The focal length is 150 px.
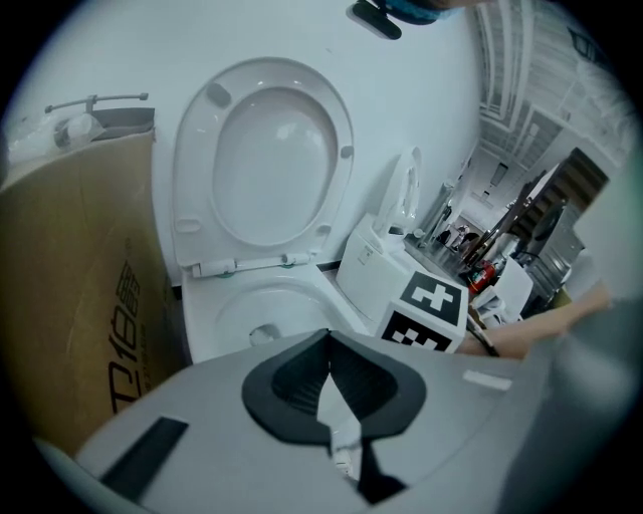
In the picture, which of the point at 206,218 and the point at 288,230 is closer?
the point at 206,218

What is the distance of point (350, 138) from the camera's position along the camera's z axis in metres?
0.29

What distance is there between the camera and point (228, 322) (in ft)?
1.04

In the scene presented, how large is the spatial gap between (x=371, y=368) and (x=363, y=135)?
2.614 ft

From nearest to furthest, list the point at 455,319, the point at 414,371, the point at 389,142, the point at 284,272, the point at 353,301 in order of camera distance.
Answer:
the point at 414,371 < the point at 455,319 < the point at 284,272 < the point at 389,142 < the point at 353,301

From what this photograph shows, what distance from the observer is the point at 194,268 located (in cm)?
24.3

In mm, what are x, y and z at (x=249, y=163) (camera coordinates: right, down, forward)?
(-126, -161, 224)

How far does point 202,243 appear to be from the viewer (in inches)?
9.19

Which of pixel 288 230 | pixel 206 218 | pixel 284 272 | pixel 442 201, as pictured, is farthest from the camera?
pixel 442 201

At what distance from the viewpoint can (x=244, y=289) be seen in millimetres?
338

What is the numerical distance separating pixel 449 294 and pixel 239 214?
13.12 inches

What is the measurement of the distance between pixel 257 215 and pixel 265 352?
273 millimetres

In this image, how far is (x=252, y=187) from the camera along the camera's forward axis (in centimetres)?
25.2

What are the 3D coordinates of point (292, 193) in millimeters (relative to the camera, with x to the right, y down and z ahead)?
(-63, -135, 309)

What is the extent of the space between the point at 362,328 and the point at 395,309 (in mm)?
280

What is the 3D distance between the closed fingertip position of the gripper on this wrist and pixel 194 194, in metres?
0.26

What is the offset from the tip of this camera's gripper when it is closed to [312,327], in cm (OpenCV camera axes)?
(-3.6, 16.3, 31.9)

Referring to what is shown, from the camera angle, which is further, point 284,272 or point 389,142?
point 389,142

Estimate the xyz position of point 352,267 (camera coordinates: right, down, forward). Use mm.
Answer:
(191, 74, 957)

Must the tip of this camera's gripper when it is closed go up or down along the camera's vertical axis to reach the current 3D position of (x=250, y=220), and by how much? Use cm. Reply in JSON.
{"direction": "up", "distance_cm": 12.5}

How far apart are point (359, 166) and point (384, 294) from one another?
27.98 inches

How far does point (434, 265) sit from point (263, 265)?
6.319 feet

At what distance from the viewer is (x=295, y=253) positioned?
414mm

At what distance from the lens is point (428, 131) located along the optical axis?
761mm

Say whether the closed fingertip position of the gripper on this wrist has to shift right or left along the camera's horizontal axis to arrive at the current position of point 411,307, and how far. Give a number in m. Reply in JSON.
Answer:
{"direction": "right", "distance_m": 0.063}

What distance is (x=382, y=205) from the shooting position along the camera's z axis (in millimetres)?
755

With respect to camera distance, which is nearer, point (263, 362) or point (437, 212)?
point (263, 362)
